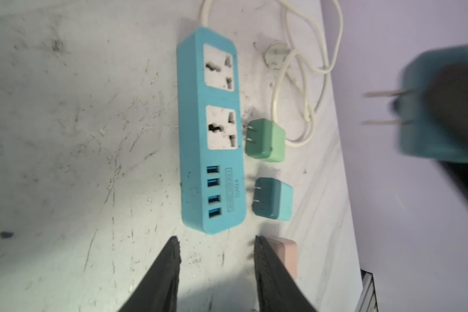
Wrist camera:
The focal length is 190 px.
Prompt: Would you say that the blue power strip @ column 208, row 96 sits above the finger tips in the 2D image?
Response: Yes.

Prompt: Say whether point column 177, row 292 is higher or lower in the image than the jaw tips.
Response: Lower.

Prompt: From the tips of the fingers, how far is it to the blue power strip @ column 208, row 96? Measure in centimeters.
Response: Approx. 10.4 cm.

